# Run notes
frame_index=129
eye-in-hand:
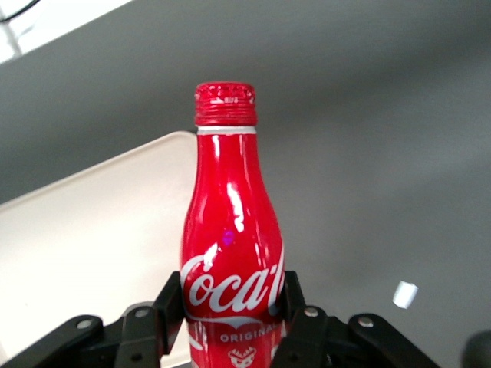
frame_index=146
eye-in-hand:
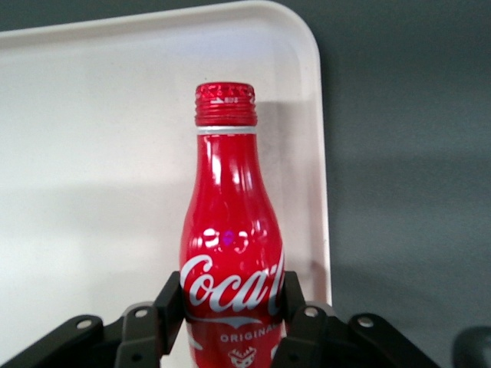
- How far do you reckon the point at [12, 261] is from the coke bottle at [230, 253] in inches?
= 6.9
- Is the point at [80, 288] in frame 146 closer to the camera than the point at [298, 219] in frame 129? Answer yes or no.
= yes
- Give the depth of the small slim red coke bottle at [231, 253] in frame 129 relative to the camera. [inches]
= 4.9
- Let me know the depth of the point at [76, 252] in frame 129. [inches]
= 14.7
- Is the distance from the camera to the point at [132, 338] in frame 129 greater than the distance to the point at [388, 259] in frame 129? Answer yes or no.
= no
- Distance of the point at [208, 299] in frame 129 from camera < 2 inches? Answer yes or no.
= no
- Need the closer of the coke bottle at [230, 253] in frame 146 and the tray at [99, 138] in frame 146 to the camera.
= coke bottle
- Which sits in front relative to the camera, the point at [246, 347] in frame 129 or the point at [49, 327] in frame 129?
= point at [246, 347] in frame 129
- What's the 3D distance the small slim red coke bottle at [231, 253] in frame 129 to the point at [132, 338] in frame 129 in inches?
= 1.9
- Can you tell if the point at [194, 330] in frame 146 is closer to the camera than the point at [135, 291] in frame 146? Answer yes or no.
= yes
